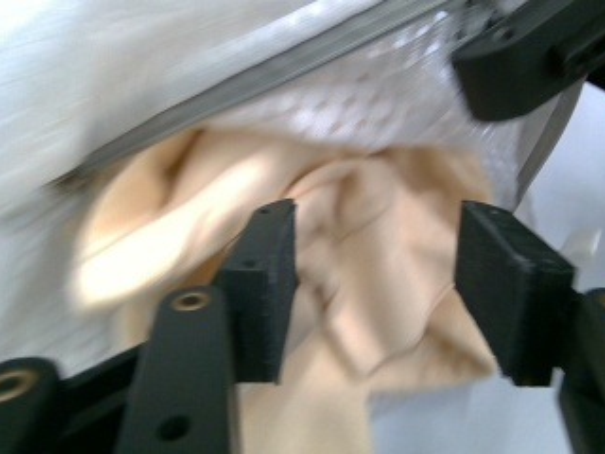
1. Is the surface at (244, 356) nearer the camera than the surface at (278, 407), or is it the reverse?
the surface at (244, 356)
2. From this vantage point, how far off is the surface at (214, 339)? Measure in m.
roughly 0.062 m
3. how far is the surface at (214, 339) from the surface at (244, 356) in real life
Measure in m.
roughly 0.016 m
4. how far between the surface at (178, 350) and the surface at (460, 366)
Measure in m.
roughly 0.152 m
5. Could you estimate how much farther the surface at (460, 366) is from the camera than the surface at (178, 350)? Measure in m.
roughly 0.116 m
